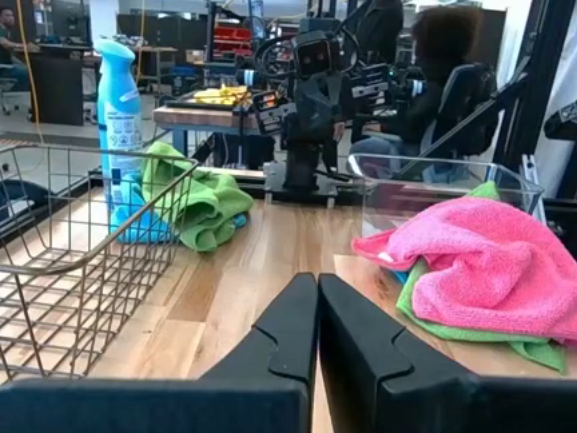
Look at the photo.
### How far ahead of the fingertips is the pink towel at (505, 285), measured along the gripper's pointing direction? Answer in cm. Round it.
Still 28 centimetres.

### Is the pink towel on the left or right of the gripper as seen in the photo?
Looks like right.

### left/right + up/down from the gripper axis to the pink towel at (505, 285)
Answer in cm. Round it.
Move 21 centimetres to the right and 15 centimetres down.

